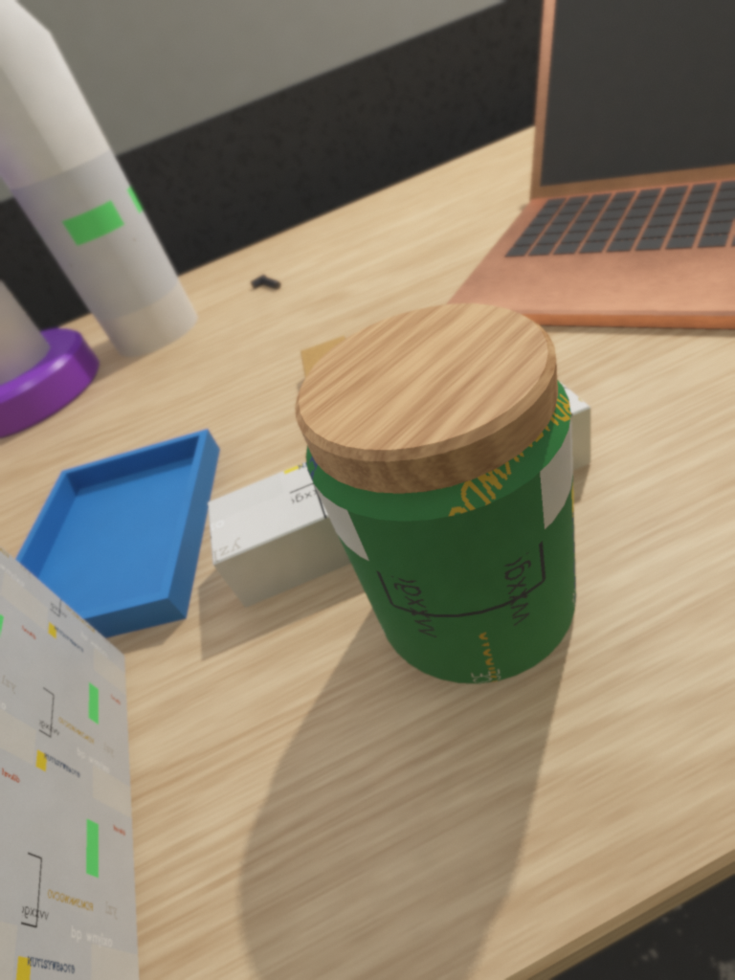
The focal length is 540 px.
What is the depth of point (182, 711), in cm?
23.1
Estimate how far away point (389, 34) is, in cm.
234.1
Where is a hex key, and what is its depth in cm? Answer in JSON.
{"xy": [265, 282], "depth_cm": 55.8}
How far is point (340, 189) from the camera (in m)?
0.797
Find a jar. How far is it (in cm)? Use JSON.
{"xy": [450, 484], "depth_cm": 13.4}
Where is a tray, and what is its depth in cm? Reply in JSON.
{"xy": [126, 534], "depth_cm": 32.4}
